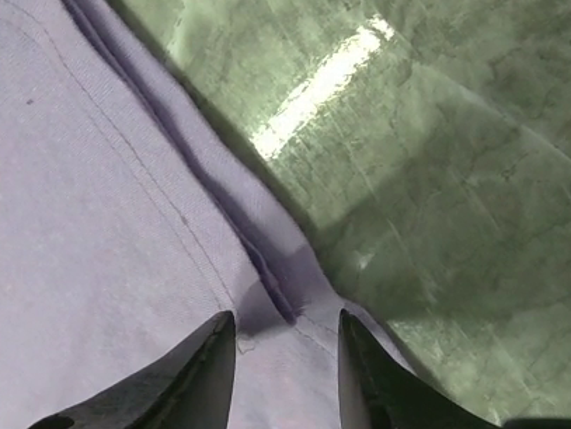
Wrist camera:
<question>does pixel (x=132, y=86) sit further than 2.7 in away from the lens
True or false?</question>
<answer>True.</answer>
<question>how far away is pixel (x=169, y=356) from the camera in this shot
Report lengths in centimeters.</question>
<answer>10.9 cm.</answer>
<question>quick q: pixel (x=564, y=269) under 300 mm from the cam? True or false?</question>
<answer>True.</answer>
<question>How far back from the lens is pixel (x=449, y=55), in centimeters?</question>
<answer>11.5 cm.</answer>
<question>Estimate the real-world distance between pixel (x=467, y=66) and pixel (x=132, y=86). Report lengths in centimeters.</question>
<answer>8.5 cm.</answer>
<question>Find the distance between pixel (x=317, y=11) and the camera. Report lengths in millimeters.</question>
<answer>123 mm.</answer>
